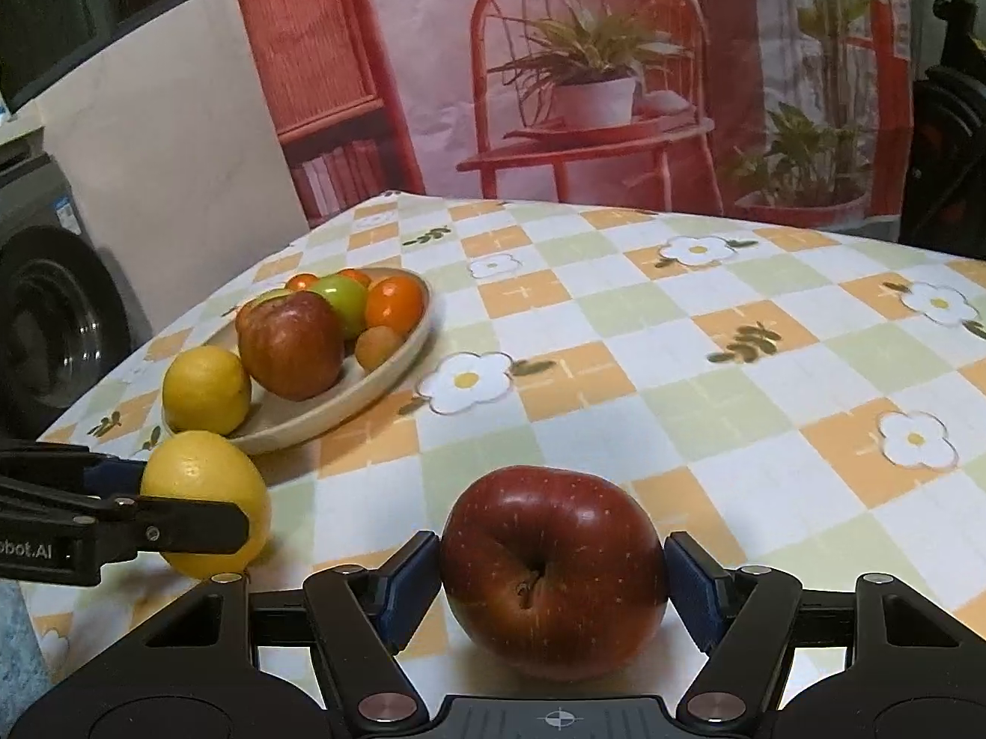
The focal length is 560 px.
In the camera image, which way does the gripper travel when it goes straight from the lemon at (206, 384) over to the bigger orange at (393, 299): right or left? right
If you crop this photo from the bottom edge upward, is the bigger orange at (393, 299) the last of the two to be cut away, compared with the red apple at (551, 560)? yes
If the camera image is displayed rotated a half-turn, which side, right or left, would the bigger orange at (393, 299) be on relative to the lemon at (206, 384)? left
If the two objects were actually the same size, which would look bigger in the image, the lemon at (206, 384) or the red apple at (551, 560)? the red apple
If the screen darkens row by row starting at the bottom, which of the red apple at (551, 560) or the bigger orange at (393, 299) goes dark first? the red apple
